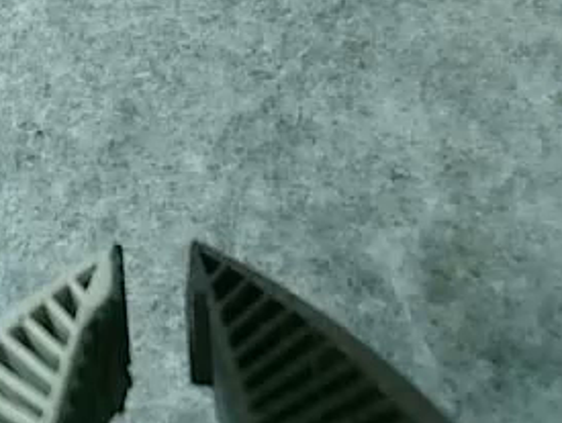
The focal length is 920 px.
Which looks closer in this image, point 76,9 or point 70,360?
point 70,360

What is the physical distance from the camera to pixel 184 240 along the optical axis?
0.178 m

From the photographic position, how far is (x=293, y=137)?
181 millimetres

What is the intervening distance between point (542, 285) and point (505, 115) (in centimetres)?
3.3

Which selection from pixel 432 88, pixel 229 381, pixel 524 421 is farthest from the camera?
pixel 432 88

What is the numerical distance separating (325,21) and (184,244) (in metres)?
0.055

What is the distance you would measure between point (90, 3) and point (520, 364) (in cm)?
11.7

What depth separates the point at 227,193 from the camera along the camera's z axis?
18.0 centimetres

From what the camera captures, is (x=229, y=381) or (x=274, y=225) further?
(x=274, y=225)

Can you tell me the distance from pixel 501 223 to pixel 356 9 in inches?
2.12

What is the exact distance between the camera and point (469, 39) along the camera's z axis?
0.182m

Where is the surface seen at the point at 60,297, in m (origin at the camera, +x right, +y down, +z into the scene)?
(-0.028, 0.011, 0.114)

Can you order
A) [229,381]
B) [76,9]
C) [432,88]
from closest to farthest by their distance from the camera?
[229,381]
[432,88]
[76,9]

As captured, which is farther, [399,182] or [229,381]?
[399,182]

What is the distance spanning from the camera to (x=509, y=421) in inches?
6.19

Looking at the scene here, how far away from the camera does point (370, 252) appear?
0.561 ft

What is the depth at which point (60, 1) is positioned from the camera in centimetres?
20.3

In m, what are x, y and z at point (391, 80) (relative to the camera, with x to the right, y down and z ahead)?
(0.022, -0.026, 0.182)

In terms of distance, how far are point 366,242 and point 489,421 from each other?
3.7cm

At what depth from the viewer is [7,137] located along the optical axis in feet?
0.634

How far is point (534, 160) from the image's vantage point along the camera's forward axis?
0.172 meters

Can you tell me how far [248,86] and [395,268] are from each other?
48 mm

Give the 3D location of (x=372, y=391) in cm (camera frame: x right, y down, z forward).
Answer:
(0.9, 1.8, 9.5)
